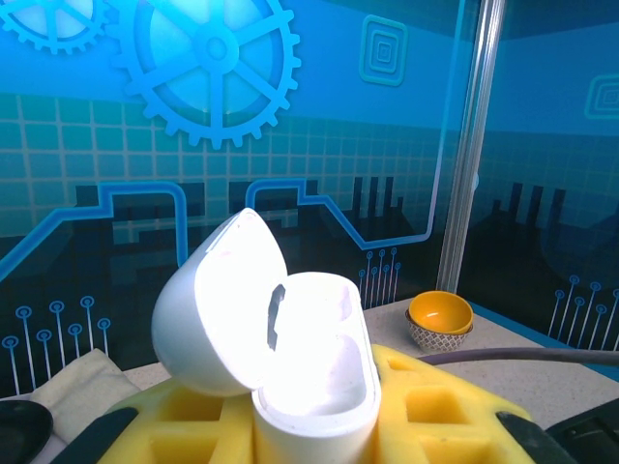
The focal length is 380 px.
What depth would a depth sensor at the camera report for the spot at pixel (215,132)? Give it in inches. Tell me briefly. 22.9 inches from the camera.
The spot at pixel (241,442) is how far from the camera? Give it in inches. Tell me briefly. Roughly 2.2 inches from the viewpoint.
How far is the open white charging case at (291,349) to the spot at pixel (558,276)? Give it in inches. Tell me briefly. Around 33.8 inches.
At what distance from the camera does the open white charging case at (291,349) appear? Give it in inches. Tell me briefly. 2.9 inches from the camera.
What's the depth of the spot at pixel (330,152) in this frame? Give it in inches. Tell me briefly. Somewhere near 27.7 inches.
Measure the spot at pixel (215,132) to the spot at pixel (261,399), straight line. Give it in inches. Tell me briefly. Looks like 22.3 inches.
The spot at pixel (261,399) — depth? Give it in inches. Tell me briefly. It's about 2.4 inches away.
